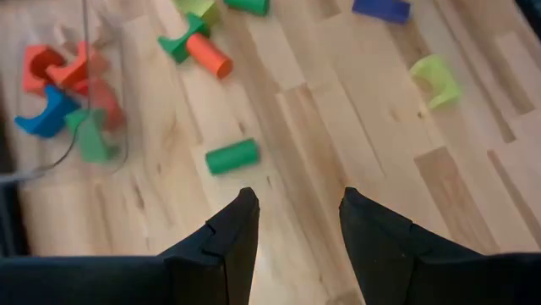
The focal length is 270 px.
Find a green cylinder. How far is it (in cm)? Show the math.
Pixel: (232, 156)
Edge pixels: (207, 165), (259, 149)
Size in the image = √((259 - 207)² + (165 - 149)²) = 54 px
Actual size ≈ 6.4 cm
Distance = focal length × actual size / size in the image = 270 × 6.4 / 54 = 32.0 cm
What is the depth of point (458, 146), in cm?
34.6
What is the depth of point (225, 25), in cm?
38.8
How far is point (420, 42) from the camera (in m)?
0.375
